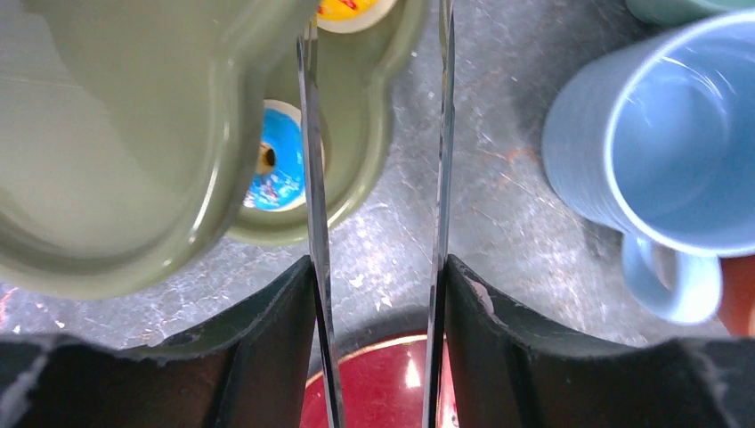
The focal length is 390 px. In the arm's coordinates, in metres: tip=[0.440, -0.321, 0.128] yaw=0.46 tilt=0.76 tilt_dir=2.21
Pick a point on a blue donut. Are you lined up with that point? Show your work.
Blue donut: pixel (276, 189)
Spot straight below the gripper: (407, 219)
Gap right in the picture ≈ -0.077 m
Gap up in the picture ≈ 0.023 m
Picture right, in the arm's axes = (cos(yaw), sin(yaw)) = (cos(0.46), sin(0.46)) = (0.896, 0.444)
Picture up, in the arm's axes = (-sin(yaw), cos(yaw)) = (-0.444, 0.896)
Move = gap right × picture right + gap up × picture up = -0.077 × (0.896, 0.444) + 0.023 × (-0.444, 0.896) = (-0.079, -0.014) m
Goal = tip + move = (0.440, -0.321) + (-0.079, -0.014) = (0.361, -0.335) m
Distance to move = √((-0.079)² + (-0.014)²) = 0.080 m
Lined up (within 0.02 m)? 0.080 ≥ 0.02, so no
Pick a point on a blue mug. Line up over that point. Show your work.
Blue mug: pixel (648, 133)
Spot straight below the gripper: (407, 219)
Gap right in the picture ≈ 0.142 m
Gap up in the picture ≈ 0.054 m
Picture right, in the arm's axes = (cos(yaw), sin(yaw)) = (cos(0.46), sin(0.46)) = (0.896, 0.444)
Picture up, in the arm's axes = (-sin(yaw), cos(yaw)) = (-0.444, 0.896)
Move = gap right × picture right + gap up × picture up = 0.142 × (0.896, 0.444) + 0.054 × (-0.444, 0.896) = (0.103, 0.111) m
Goal = tip + move = (0.440, -0.321) + (0.103, 0.111) = (0.543, -0.210) m
Distance to move = √(0.103² + 0.111²) = 0.151 m
Lined up before moving (within 0.02 m)? 0.151 ≥ 0.02, so no
